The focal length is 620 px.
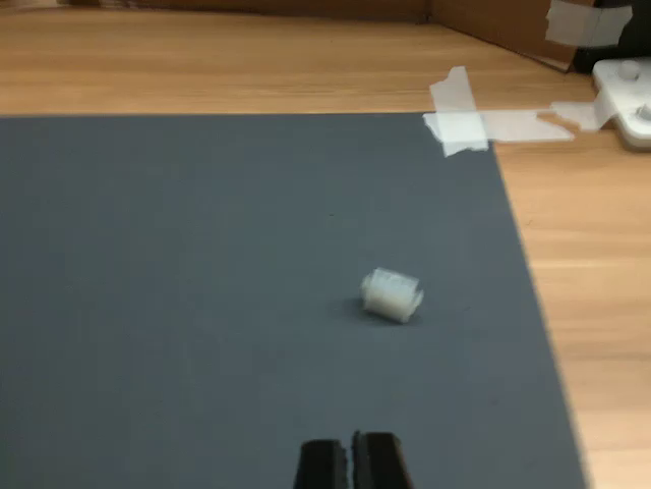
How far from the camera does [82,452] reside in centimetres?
27.9

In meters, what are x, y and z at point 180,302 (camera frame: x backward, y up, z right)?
(-0.332, -0.030, -0.079)

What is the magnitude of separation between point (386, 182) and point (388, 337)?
0.114 metres

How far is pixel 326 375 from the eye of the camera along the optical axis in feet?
1.008

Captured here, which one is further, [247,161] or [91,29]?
[91,29]

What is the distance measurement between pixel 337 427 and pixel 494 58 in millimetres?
329

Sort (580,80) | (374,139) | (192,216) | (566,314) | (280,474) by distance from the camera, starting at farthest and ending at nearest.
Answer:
(580,80) > (374,139) > (192,216) > (566,314) > (280,474)

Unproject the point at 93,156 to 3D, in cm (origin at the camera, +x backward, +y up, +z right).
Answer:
(-40.3, 5.8, -15.2)

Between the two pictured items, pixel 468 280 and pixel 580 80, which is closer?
pixel 468 280

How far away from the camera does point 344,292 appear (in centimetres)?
33.9

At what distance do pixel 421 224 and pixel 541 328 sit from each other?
0.298 feet

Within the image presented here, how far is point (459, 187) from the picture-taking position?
393mm

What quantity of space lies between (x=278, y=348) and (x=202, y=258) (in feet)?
0.243

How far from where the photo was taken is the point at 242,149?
41.1 cm

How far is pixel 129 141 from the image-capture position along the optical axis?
414 millimetres

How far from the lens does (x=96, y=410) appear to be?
293mm

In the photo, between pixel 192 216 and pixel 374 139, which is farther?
pixel 374 139

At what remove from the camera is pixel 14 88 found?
1.469ft

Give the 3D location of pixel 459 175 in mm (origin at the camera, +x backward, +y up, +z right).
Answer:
(-400, 45, 85)

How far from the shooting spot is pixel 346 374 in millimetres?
308

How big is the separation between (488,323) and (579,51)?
9.72 inches

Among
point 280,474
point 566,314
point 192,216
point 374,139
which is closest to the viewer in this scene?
point 280,474

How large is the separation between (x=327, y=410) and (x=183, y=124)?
0.229 m
